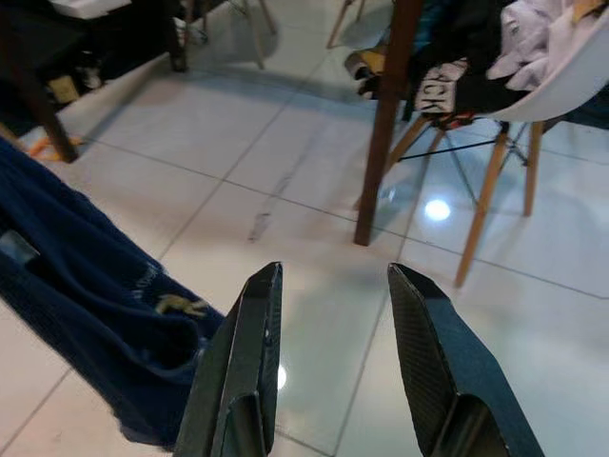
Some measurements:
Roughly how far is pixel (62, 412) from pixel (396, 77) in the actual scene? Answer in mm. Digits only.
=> 875
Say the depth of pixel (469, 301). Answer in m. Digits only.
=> 0.891
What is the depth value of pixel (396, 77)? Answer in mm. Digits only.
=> 655
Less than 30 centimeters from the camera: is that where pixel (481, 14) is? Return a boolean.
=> false
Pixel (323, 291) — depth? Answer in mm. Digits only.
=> 909
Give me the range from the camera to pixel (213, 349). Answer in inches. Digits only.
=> 3.1
